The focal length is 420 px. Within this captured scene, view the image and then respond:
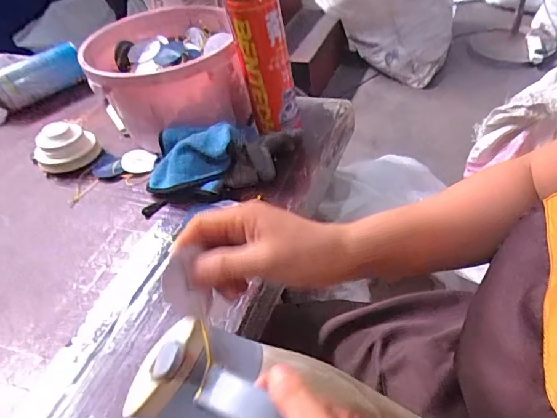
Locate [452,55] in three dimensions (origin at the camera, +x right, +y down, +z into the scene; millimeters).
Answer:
(754, -657, 1808)

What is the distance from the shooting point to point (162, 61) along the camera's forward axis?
2.265ft

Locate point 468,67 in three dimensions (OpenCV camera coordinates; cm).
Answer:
(82.1, -60.2, 178.4)

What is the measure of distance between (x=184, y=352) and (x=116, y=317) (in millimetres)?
201

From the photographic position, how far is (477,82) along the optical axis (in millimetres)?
1751

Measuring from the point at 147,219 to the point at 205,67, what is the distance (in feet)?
0.68

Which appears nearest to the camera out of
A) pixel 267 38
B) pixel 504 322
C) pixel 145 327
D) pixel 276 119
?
pixel 504 322

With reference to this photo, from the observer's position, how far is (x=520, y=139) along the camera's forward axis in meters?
0.65

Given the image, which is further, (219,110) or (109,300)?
(219,110)

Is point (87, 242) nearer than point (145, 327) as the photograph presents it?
No

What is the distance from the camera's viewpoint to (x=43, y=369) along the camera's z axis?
0.44 meters

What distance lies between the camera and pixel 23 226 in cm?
58.3

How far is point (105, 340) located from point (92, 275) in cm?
9.7

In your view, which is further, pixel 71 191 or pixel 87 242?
pixel 71 191

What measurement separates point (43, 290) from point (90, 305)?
0.06m

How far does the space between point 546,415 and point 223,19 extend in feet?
2.25

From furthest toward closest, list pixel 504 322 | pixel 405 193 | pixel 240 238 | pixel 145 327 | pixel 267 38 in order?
pixel 405 193 > pixel 267 38 > pixel 145 327 > pixel 240 238 > pixel 504 322

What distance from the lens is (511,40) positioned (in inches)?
71.04

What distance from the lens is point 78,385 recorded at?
42.1 centimetres

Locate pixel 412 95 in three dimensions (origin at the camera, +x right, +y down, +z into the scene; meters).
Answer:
(0.567, -0.472, 1.767)

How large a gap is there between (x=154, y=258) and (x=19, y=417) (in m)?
0.20

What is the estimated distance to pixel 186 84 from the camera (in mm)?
584

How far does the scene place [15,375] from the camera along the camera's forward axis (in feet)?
1.44
